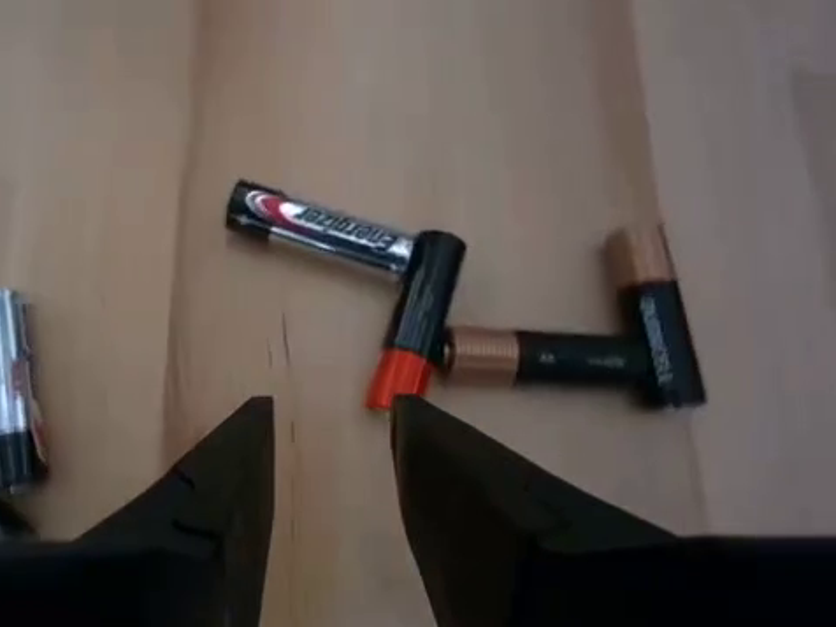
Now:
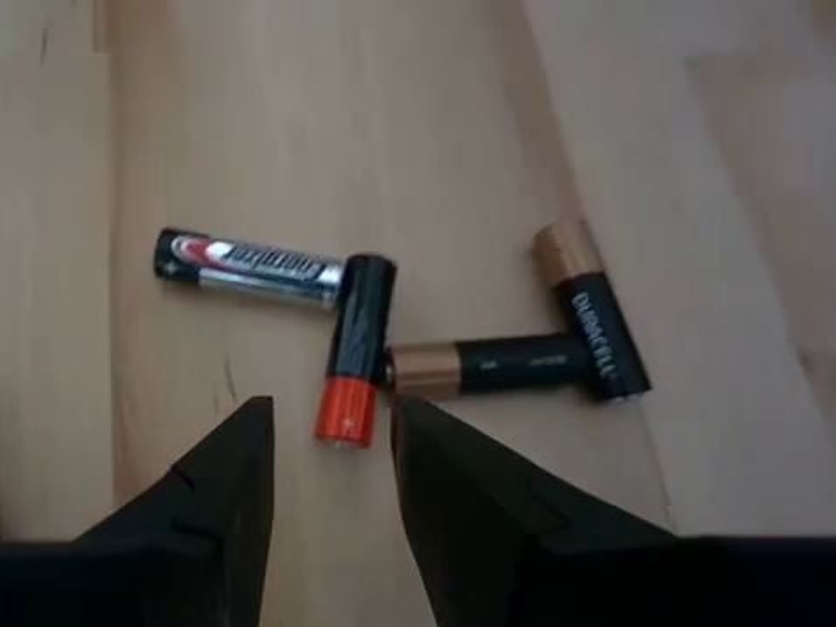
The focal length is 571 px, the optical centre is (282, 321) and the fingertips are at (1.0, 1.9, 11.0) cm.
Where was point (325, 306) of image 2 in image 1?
[392, 278]
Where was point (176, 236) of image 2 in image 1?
[251, 189]
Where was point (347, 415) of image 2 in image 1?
[400, 389]
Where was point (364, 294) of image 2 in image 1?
[432, 270]
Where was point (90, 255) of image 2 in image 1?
[160, 197]
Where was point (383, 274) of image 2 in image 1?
[453, 253]
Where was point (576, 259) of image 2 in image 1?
[648, 264]
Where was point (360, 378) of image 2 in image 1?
[418, 354]
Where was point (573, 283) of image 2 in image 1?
[641, 288]
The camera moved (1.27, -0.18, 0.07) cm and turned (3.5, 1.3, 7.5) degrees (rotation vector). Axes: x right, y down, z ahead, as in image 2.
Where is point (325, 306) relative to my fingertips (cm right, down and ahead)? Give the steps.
Match in image 1: (392, 278)
Lens distortion: small
With the camera's turn undone = (392, 278) rotated by (-3.5, -1.3, -7.5) degrees = (374, 300)
Disparity in x = 374 - 325 = 49 px
Pixels from centre = 374 - 282 = 92 px
Depth = (focal length · move right - pixels from centre · move ahead) / disparity = (571 · 1.27 - 92 · 0.07) / 49 = (725.17 - 6.44) / 49 = 718.73 / 49 = 14.7 cm
Right of the camera = (x - centre x) · depth / focal length = (325 - 282) · 14.7 / 571 = 1.1 cm
Down from the camera = (y - centre y) · depth / focal length = (306 - 321) · 14.7 / 571 = -0.4 cm
From the fingertips = (right, down, depth) - fingertips = (1.1, -0.4, 14.7) - (1.0, 1.9, 11.0) = (0.1, -2.3, 3.7) cm
If I closed now, would that point be between the fingertips? no
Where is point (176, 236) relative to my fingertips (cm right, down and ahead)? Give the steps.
Match in image 1: (251, 189)
Lens distortion: small
With the camera's turn undone = (251, 189) rotated by (-3.5, -1.3, -7.5) degrees = (224, 231)
Disparity in x = 224 - 176 = 48 px
Pixels from centre = 224 - 282 = -58 px
Depth = (focal length · move right - pixels from centre · move ahead) / disparity = (571 · 1.27 - (-58) · 0.07) / 48 = (725.17 - (-4.06)) / 48 = 729.23 / 48 = 15.2 cm
Right of the camera = (x - centre x) · depth / focal length = (176 - 282) · 15.2 / 571 = -2.8 cm
Down from the camera = (y - centre y) · depth / focal length = (236 - 321) · 15.2 / 571 = -2.3 cm
From the fingertips = (right, down, depth) - fingertips = (-2.8, -2.3, 15.2) - (1.0, 1.9, 11.0) = (-3.8, -4.2, 4.2) cm
If I closed now, would that point be between the fingertips? no
